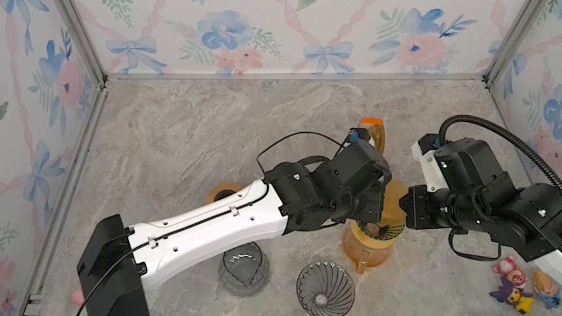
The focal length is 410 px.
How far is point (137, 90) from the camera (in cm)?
122.4
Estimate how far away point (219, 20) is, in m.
1.134
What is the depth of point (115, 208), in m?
0.966
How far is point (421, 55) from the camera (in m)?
1.236
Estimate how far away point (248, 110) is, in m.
1.169
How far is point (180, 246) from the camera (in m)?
0.446
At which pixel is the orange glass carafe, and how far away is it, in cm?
(364, 251), 83.4 cm
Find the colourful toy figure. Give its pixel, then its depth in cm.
(510, 291), 82.3 cm
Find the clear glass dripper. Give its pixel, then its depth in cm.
(327, 292), 82.3 cm
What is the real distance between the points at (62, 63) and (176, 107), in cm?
31.8
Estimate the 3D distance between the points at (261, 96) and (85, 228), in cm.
57.5
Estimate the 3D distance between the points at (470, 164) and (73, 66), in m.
1.045
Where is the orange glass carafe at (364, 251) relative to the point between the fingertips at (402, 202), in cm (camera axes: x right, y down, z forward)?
-4.6, 12.1, 10.1
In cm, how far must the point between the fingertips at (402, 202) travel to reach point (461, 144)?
20.7
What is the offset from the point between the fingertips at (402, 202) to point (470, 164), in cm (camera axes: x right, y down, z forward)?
2.0, -9.0, -21.0
